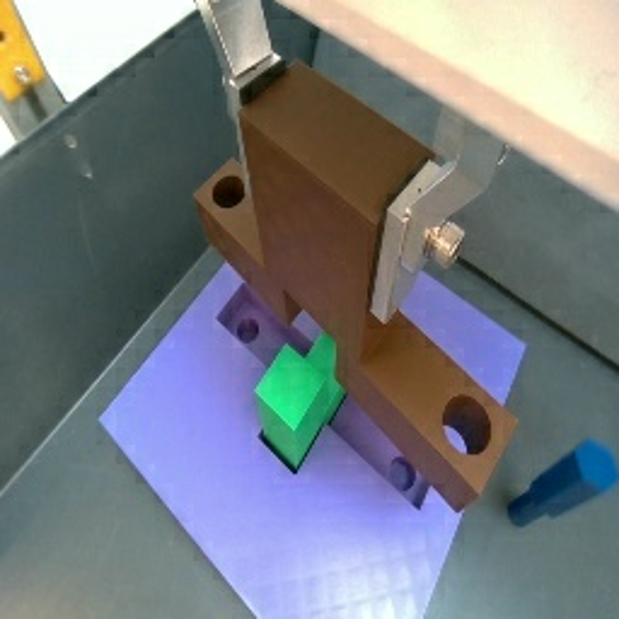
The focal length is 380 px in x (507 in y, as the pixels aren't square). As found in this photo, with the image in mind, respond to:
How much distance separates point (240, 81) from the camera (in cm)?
13.1

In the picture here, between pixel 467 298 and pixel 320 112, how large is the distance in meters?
0.296

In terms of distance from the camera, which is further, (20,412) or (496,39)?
(20,412)

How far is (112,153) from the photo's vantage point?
302 millimetres

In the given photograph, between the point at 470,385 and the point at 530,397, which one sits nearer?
the point at 470,385

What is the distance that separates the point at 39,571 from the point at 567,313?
0.468 metres

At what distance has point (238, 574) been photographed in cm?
22.8

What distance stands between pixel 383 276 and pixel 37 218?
0.269 meters

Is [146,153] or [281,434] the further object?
[146,153]

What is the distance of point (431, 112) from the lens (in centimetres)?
37.6

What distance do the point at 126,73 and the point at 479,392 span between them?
0.303 m

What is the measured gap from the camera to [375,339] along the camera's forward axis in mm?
164

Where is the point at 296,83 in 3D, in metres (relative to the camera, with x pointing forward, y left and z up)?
(0.135, 0.002, 0.061)

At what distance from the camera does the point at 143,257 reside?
1.136 feet

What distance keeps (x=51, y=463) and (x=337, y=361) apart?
0.268m

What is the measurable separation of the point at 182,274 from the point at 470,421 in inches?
11.84

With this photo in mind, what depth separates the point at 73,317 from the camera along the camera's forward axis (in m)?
0.310

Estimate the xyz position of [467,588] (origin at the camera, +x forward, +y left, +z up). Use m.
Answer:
(0.271, -0.120, -0.153)

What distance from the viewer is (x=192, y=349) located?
0.291m

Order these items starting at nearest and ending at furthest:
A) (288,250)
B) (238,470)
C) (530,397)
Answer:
(288,250) → (238,470) → (530,397)

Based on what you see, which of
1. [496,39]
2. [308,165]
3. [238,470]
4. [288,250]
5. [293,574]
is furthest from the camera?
[238,470]

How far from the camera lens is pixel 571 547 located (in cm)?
28.2

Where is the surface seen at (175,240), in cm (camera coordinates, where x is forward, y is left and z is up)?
(36.8, 12.4, 5.0)
